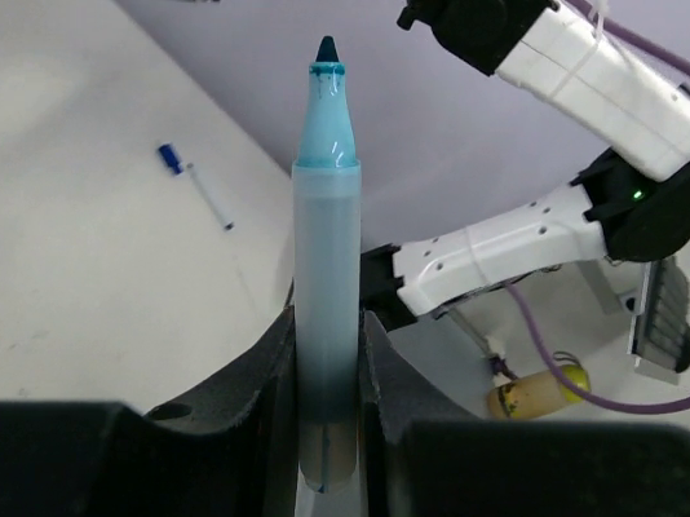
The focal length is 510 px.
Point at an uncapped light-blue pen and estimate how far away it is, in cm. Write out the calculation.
Position in the image: (327, 217)
Endpoints: (295, 264), (359, 264)
Size in the image = 359 - 295 = 64 px
Real size ≈ 1.4 cm
Depth = focal length · real size / size in the image = 510 · 1.4 / 64 = 11.2 cm
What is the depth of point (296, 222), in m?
0.106
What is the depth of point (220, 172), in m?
0.625
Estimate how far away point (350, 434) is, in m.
0.122
